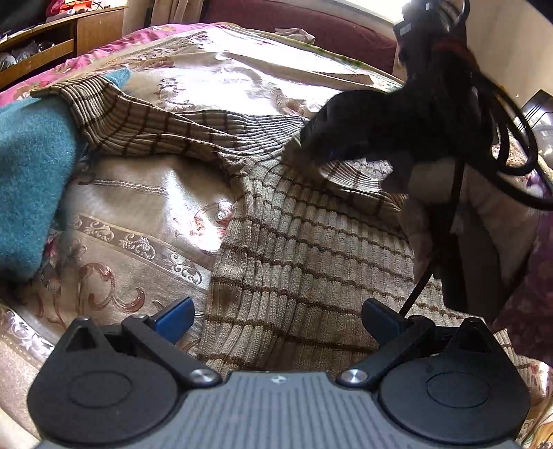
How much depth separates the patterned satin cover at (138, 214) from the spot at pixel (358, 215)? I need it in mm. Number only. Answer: 68
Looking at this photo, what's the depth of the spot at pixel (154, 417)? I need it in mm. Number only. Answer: 41
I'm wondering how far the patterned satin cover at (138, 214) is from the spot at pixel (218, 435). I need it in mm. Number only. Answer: 177
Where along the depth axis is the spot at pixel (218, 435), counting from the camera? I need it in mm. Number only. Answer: 39
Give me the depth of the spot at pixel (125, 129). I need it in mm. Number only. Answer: 220
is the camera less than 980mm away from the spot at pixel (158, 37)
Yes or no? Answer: yes
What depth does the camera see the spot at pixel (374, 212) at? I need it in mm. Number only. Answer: 242
